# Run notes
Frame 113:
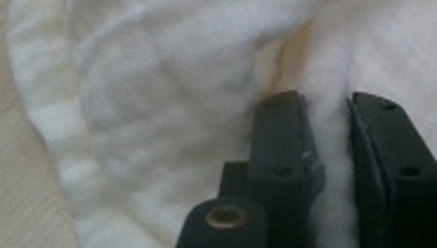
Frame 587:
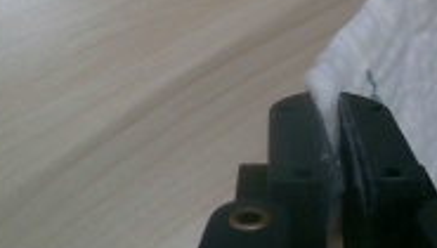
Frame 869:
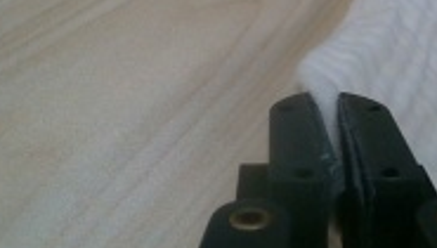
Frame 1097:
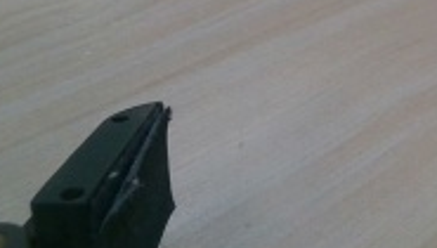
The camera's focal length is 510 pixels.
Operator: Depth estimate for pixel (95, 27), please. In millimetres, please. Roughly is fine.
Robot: 167 mm
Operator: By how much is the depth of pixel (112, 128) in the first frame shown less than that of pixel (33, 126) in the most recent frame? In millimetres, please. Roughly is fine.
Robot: 55 mm
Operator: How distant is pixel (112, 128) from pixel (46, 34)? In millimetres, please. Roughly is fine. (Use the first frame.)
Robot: 26 mm
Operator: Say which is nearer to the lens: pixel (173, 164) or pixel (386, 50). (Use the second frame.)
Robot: Pixel (386, 50)
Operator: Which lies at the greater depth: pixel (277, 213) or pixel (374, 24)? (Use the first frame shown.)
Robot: Pixel (374, 24)
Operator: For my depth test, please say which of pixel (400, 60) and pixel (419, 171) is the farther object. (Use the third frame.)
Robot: Pixel (400, 60)
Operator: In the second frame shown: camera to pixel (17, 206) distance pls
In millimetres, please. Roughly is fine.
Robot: 196 mm
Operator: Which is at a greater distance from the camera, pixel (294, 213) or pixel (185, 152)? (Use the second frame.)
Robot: Pixel (185, 152)
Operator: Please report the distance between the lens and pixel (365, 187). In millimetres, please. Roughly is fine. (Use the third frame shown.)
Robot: 77 mm
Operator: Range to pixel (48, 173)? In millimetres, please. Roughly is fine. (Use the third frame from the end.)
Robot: 205 mm
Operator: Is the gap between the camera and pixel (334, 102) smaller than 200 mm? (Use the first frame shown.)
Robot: Yep
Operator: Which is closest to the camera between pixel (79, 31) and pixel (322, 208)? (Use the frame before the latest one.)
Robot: Pixel (322, 208)
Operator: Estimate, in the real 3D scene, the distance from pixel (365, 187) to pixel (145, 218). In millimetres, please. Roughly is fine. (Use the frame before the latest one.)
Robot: 69 mm
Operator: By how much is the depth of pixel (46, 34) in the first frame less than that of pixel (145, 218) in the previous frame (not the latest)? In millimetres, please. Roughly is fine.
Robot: 26 mm
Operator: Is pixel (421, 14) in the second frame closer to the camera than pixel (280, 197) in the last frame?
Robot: Nope
